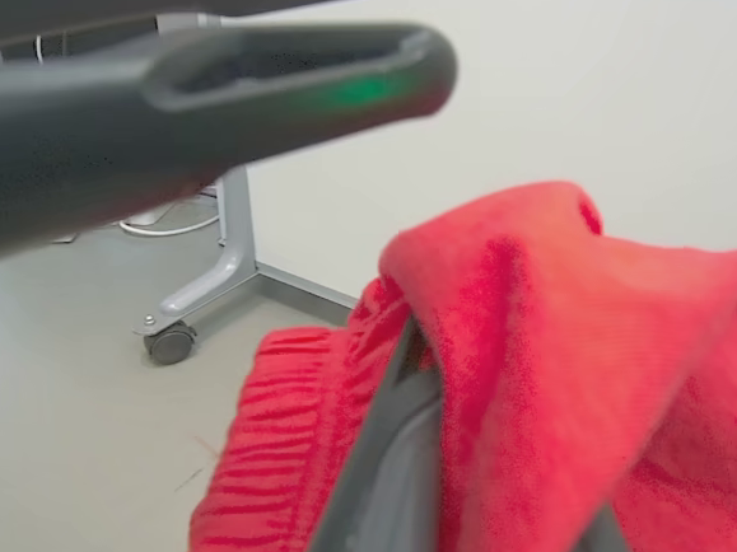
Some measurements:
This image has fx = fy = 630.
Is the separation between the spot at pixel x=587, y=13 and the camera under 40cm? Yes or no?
no
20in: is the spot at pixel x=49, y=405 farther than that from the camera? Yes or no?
yes
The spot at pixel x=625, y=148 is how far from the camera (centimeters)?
58.9cm
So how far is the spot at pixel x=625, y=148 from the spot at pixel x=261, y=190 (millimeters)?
526mm
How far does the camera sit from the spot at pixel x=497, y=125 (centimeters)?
66.1cm
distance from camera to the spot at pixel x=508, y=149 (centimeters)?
66.5cm
